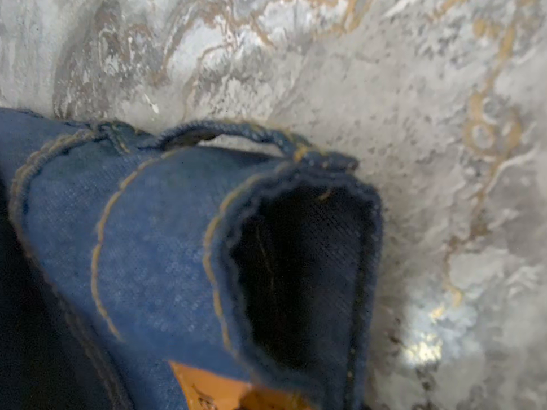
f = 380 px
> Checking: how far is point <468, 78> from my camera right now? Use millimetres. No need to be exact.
~66mm.
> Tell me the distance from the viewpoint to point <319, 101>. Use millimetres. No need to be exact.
~89mm.
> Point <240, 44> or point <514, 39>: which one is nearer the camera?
Point <514, 39>.
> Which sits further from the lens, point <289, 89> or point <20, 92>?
Point <20, 92>.
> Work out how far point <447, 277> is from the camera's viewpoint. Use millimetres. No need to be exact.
~74mm.
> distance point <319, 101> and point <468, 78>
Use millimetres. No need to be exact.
~33mm.
